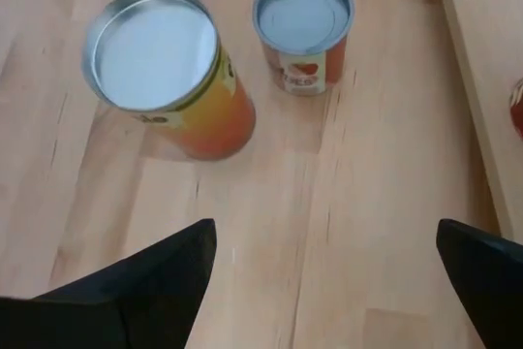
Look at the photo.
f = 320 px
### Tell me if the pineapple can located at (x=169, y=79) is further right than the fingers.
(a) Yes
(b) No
(b) No

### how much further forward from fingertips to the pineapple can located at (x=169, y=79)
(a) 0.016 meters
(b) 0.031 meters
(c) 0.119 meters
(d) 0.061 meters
(d) 0.061 meters

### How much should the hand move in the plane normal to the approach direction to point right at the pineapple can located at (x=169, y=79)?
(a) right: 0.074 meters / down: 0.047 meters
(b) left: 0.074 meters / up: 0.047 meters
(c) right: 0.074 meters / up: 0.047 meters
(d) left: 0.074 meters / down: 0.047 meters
(b) left: 0.074 meters / up: 0.047 meters

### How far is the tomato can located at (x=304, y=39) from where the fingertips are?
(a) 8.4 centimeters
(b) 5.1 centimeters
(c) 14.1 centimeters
(c) 14.1 centimeters

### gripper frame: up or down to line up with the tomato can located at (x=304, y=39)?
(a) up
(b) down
(a) up

